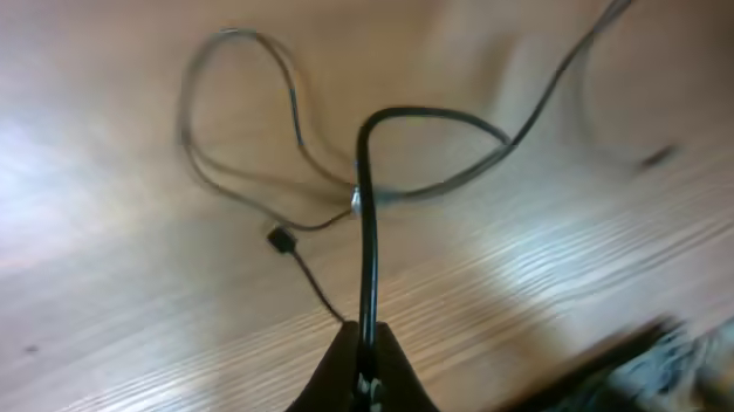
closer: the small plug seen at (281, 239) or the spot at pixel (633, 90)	The small plug seen at (281, 239).
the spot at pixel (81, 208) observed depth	287 mm.
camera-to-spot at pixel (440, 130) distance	354 mm.
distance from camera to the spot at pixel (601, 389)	443 mm.
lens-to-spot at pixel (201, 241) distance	315 mm.
